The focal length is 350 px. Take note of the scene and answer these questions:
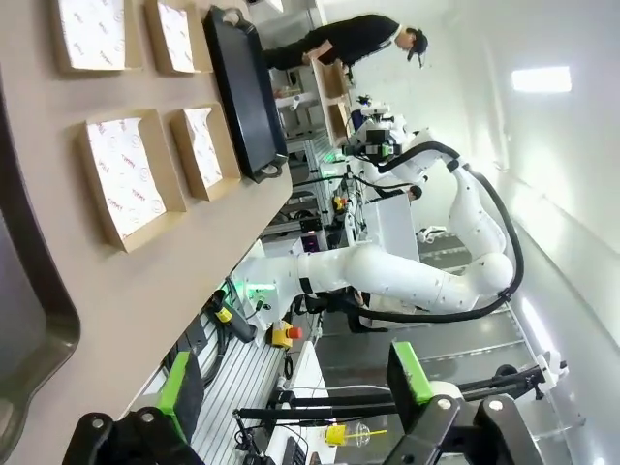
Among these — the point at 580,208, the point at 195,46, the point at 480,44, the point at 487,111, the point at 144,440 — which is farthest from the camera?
the point at 487,111

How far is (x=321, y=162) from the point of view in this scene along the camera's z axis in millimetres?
2537

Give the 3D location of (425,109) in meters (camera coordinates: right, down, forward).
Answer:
(1.662, -1.770, 4.400)

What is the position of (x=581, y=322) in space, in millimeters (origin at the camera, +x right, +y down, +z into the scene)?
(2415, 722, 2318)

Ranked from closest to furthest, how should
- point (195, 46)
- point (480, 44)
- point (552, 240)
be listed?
point (195, 46) → point (552, 240) → point (480, 44)

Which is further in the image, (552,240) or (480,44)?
(480,44)

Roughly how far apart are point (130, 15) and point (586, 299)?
10.900 ft

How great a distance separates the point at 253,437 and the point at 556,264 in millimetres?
3242

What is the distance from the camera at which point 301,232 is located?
263.3 centimetres

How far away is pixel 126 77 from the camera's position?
1.262 feet

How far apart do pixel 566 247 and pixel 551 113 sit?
3.924 feet

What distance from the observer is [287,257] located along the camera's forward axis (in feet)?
3.191

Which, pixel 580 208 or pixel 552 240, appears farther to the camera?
pixel 552 240

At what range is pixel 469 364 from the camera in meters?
3.440

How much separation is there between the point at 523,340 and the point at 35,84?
4.489 metres

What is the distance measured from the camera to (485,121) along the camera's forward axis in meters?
3.856

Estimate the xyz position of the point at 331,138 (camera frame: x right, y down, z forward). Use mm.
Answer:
(180, -665, 2239)

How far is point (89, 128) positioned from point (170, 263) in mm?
209

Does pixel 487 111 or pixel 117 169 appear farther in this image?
pixel 487 111

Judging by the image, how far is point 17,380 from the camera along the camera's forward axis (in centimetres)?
19.3

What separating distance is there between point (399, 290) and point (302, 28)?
371.6 cm

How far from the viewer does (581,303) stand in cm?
231.7

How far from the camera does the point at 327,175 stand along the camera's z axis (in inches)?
97.03
